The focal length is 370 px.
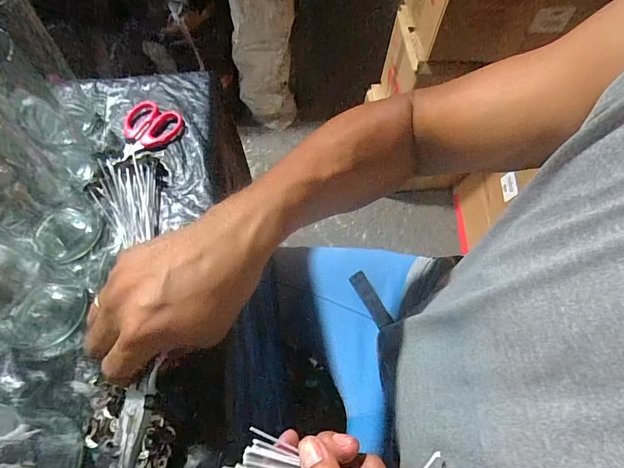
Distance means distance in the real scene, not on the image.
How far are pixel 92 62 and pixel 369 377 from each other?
4.315ft

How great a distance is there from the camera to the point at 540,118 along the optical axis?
0.264m

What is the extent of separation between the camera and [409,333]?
367 mm

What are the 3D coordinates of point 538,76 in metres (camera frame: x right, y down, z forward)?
(0.156, -0.108, 0.262)

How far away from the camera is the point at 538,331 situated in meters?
0.221

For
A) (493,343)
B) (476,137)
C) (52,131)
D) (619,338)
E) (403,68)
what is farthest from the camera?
(403,68)

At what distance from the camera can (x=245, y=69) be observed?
125.2 cm

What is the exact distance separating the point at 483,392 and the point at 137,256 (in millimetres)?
262

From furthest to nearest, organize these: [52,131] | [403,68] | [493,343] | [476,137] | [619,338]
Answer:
[403,68], [52,131], [476,137], [493,343], [619,338]

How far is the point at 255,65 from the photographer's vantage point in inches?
49.26

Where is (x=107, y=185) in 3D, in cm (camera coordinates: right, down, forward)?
(-20.4, -4.8, 37.3)

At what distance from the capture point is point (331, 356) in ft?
1.746

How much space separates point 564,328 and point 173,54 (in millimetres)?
1307

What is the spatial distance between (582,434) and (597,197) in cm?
12.7

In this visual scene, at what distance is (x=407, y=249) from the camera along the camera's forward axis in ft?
4.030

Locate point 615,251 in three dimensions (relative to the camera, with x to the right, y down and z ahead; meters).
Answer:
(0.153, 0.009, 0.189)

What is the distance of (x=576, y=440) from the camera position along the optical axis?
0.634ft

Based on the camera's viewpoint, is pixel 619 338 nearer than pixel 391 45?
Yes

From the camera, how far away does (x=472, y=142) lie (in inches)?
12.32

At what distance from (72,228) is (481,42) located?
86.2 centimetres

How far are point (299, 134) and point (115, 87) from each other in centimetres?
104.3

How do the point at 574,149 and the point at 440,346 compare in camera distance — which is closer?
the point at 574,149

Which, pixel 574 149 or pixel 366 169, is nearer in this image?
pixel 574 149
